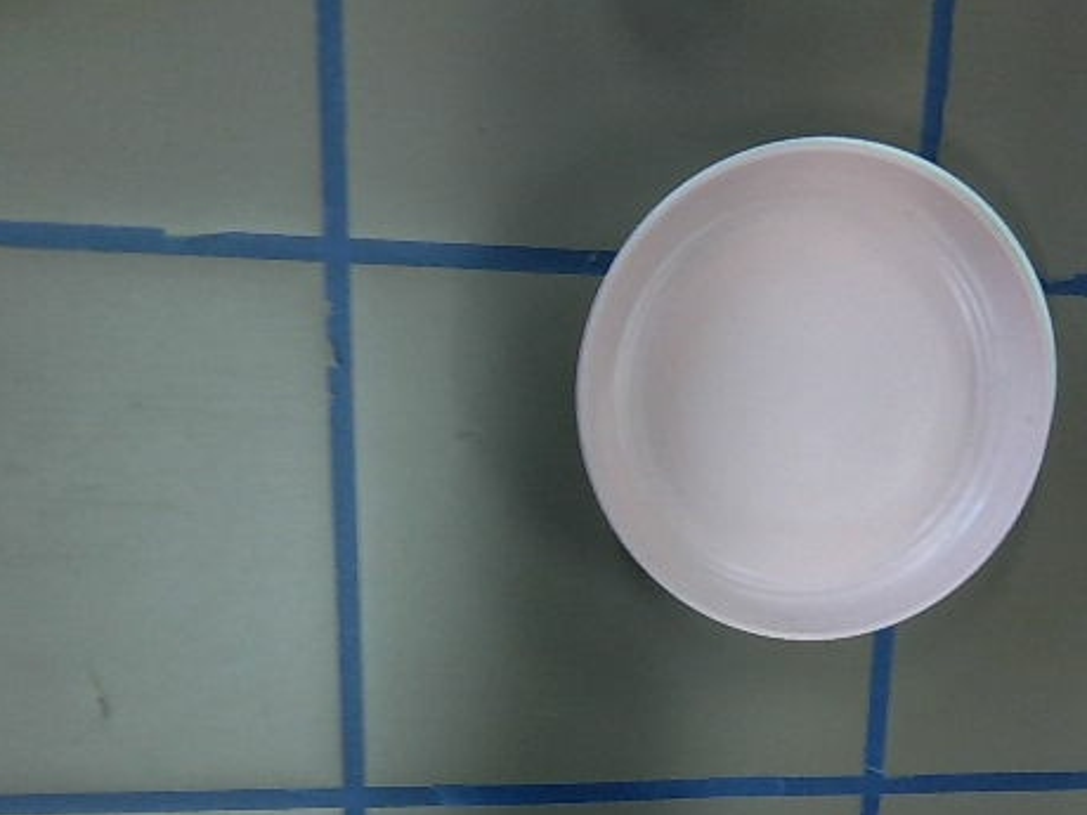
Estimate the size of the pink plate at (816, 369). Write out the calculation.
Actual size ≈ 20.6 cm
Opposite edges: (766, 634), (864, 143)
Size in the image = √((864 − 766)² + (634 − 143)²) = 501 px
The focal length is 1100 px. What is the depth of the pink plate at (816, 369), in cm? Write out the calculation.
Depth = focal length × actual size ÷ size in the image = 1100 × 20.6 ÷ 501 = 45.2 cm
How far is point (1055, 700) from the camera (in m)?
0.54
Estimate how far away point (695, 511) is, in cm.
47.8
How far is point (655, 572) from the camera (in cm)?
45.4
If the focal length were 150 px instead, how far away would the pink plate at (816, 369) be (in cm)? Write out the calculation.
Depth = focal length × actual size ÷ size in the image = 150 × 20.6 ÷ 501 = 6.2 cm
